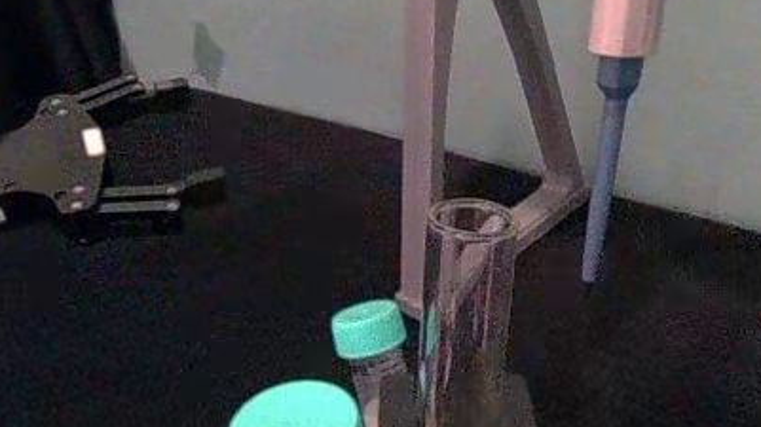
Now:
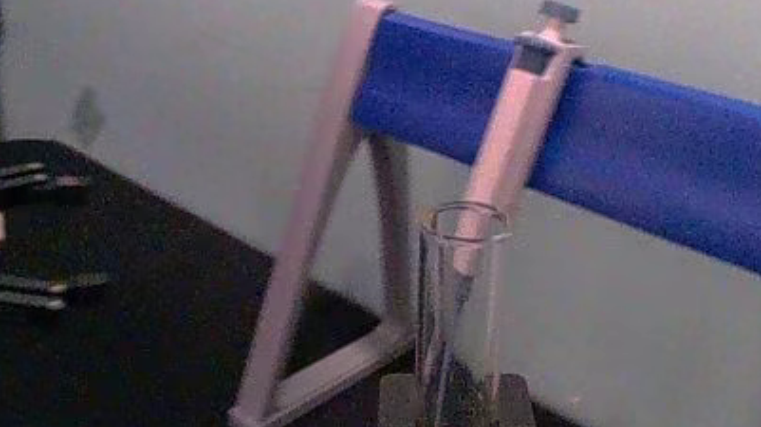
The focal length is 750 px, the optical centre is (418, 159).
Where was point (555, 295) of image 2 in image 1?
[740, 96]
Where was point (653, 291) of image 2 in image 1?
out of view
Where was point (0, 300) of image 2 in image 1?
[117, 212]
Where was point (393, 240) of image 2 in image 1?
[533, 76]
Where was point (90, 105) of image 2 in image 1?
[206, 40]
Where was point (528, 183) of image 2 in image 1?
out of view
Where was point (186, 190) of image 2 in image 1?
[314, 96]
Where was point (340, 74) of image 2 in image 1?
out of view
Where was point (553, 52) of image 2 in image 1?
out of view
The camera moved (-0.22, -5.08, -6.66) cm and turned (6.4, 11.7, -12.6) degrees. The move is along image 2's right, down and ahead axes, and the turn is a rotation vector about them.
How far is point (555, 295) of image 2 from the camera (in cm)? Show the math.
In image 1: (740, 96)
Lens distortion: small
With the camera's turn undone = (740, 96) rotated by (-6.4, -11.7, 12.6) degrees = (569, 232)
Shift in y = 232 - 295 = -63 px
Pixels from centre = 232 - 159 = 73 px
Depth = (focal length · move down - pixels from centre · move ahead) / shift = (750 · (-5.08) - 73 · (-6.66)) / (-63) = (-3810 - (-486.18)) / (-63) = -3323.82 / (-63) = 52.8 cm
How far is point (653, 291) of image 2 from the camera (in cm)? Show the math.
In image 1: out of view, so can't triangulate
Depth ≈ 47.9 cm
